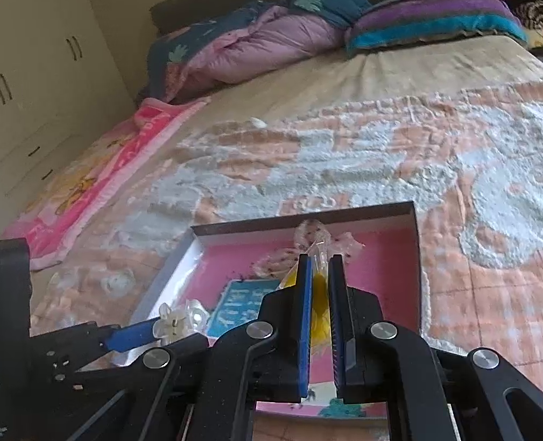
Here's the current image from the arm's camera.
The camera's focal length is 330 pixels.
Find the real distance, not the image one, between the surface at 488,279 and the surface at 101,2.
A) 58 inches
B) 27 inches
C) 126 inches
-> C
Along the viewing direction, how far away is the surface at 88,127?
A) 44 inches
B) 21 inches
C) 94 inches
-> C
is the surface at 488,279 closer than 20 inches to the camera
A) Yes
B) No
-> A
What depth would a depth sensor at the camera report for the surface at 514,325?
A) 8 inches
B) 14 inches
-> A
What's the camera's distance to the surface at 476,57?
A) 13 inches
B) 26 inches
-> B
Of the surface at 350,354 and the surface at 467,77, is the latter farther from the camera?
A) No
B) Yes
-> B
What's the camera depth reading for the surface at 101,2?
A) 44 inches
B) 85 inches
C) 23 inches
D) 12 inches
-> B
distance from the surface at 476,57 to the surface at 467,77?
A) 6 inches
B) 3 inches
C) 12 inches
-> A
